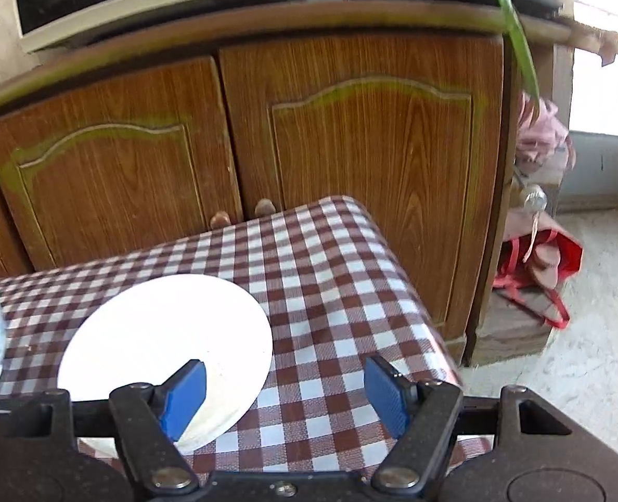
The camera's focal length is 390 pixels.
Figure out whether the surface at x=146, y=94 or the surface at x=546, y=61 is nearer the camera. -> the surface at x=146, y=94
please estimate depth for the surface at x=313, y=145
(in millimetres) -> ~478 mm
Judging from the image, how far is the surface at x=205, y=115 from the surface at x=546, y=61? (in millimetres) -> ~945 mm
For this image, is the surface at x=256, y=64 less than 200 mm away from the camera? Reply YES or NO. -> NO
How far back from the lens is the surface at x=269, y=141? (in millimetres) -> ~471 mm
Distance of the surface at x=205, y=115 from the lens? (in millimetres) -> ~441 mm
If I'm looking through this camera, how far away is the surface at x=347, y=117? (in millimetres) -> ~462 mm
